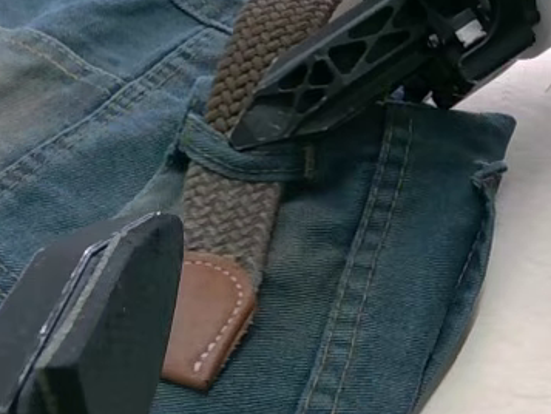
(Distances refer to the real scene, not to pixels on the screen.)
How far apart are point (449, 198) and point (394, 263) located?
0.039 metres

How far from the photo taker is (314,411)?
6.91 inches

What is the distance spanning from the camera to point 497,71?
0.701 ft

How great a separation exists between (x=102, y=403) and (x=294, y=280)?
5.50 inches

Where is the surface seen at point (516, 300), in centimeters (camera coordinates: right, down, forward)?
(8.5, 3.3, 20.7)

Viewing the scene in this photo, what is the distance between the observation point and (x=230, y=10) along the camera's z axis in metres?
0.305

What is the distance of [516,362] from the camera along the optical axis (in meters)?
0.193

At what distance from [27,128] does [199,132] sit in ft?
0.236

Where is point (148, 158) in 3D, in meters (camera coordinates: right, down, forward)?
(-0.048, -0.018, 0.238)

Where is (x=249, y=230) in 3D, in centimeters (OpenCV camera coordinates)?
(-0.9, 0.8, 20.9)

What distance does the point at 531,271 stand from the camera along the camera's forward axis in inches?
8.44

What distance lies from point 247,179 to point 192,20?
117 mm

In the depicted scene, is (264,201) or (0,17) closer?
(264,201)

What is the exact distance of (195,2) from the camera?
12.07 inches

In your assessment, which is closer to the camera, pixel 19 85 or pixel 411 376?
pixel 411 376

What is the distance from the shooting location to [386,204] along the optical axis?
223 mm

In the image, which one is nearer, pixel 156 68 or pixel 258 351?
pixel 258 351

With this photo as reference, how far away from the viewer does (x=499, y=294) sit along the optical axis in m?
0.208

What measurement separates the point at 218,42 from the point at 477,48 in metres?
0.128

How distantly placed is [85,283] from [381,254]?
15.3cm

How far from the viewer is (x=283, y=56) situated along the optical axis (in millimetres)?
215
